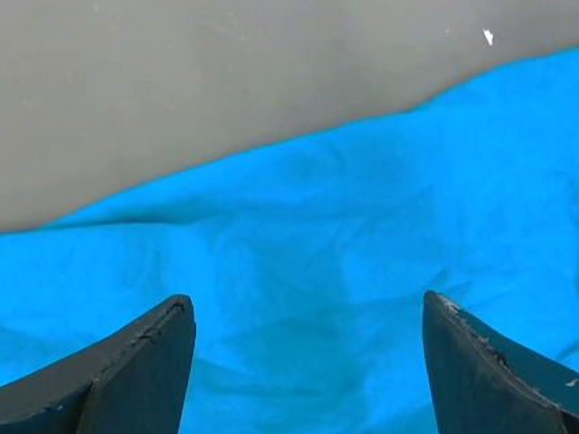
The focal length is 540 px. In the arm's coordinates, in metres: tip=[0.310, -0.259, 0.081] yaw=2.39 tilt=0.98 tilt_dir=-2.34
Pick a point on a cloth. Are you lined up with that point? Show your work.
Cloth: at (305, 245)
Spot straight below the gripper: (304, 304)
Gap right in the picture ≈ 0.001 m
Gap up in the picture ≈ 0.023 m
Picture right, in the arm's axes = (cos(yaw), sin(yaw)) = (cos(2.39), sin(2.39)) = (-0.731, 0.683)
Picture up, in the arm's axes = (-sin(yaw), cos(yaw)) = (-0.683, -0.731)
Move = gap right × picture right + gap up × picture up = 0.001 × (-0.731, 0.683) + 0.023 × (-0.683, -0.731) = (-0.016, -0.016) m
Target = tip + move = (0.310, -0.259) + (-0.016, -0.016) = (0.294, -0.275) m
Length of the move = √((-0.016)² + (-0.016)²) = 0.023 m
Lined up (within 0.02 m)? 0.023 ≥ 0.02, so no
